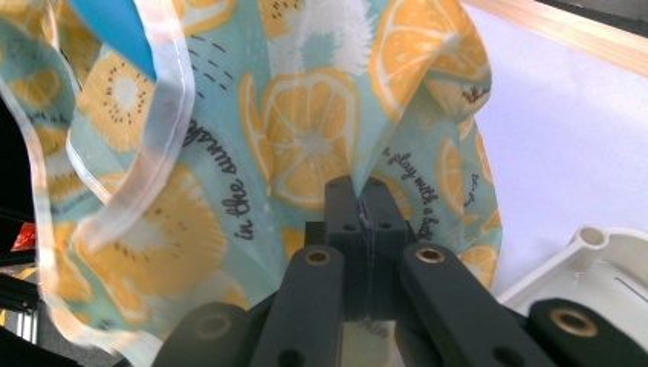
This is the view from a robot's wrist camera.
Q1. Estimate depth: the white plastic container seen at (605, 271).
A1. Looks like 8.7 inches.

